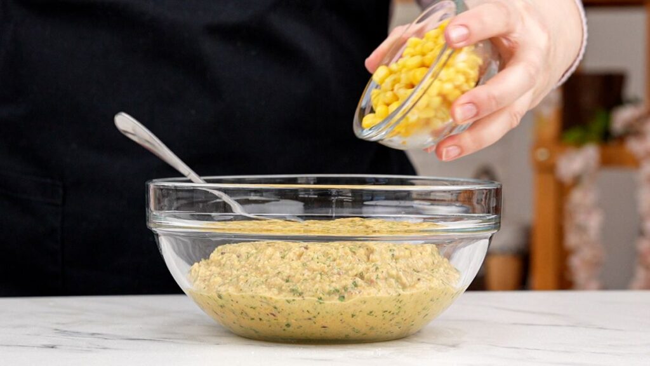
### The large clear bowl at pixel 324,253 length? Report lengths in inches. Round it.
Somewhere around 8 in.

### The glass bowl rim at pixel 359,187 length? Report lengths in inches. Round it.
Somewhere around 9 in.

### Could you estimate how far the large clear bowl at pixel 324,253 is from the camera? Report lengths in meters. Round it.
0.77 m.

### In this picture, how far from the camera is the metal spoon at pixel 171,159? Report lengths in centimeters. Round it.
89 cm.

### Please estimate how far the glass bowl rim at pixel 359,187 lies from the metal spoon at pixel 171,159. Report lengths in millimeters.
Close to 168 mm.

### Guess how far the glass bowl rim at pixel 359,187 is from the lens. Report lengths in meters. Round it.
About 0.78 m from the camera.

